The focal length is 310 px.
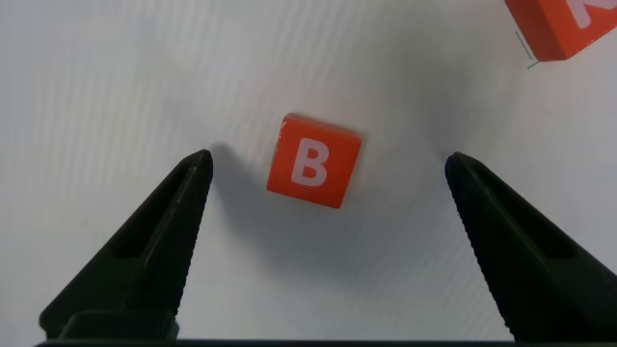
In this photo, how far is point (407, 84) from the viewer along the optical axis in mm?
120

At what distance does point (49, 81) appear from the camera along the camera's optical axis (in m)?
0.12

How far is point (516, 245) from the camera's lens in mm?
80

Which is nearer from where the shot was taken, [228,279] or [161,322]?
[161,322]

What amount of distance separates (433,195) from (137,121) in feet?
0.42

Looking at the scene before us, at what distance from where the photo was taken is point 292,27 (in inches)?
4.54

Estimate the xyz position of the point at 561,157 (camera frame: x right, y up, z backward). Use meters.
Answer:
(0.106, 0.006, -0.126)

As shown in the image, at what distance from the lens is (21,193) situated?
0.456ft

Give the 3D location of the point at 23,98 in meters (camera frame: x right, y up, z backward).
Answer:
(-0.114, 0.030, -0.126)

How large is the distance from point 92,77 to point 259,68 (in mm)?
68

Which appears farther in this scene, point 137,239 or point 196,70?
point 196,70

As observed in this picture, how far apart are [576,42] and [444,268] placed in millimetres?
99

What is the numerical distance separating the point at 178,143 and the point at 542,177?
0.15 metres

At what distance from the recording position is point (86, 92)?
0.12 m

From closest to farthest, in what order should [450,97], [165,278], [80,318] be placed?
1. [80,318]
2. [165,278]
3. [450,97]

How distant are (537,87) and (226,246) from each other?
14.4 centimetres

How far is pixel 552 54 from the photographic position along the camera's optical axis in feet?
0.35

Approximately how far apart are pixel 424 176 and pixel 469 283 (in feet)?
0.19

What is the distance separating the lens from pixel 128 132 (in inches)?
5.08

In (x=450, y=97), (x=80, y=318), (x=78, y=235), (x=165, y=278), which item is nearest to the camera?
(x=80, y=318)

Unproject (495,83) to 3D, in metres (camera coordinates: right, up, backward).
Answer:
(0.074, 0.034, -0.119)

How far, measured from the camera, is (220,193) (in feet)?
0.45

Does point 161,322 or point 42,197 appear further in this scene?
point 42,197
